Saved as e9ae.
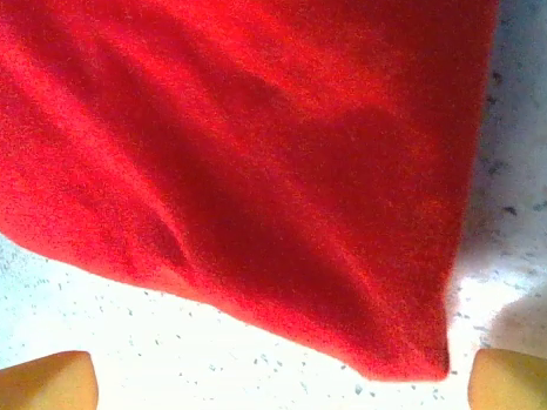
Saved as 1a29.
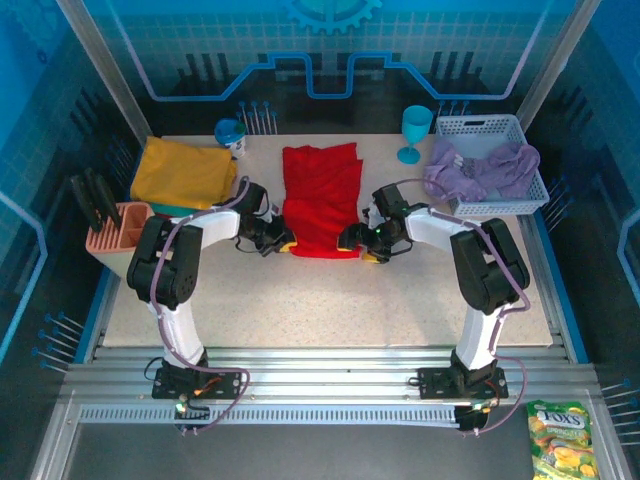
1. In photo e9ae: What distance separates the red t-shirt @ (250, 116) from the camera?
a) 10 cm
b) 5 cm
a) 10 cm
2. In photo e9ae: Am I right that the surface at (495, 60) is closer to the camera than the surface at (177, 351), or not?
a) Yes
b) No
a) Yes
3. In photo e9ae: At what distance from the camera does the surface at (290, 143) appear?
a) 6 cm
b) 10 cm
b) 10 cm
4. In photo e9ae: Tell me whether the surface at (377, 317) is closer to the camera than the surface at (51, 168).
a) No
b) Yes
b) Yes
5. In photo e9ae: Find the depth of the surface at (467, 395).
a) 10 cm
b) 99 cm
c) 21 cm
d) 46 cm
a) 10 cm
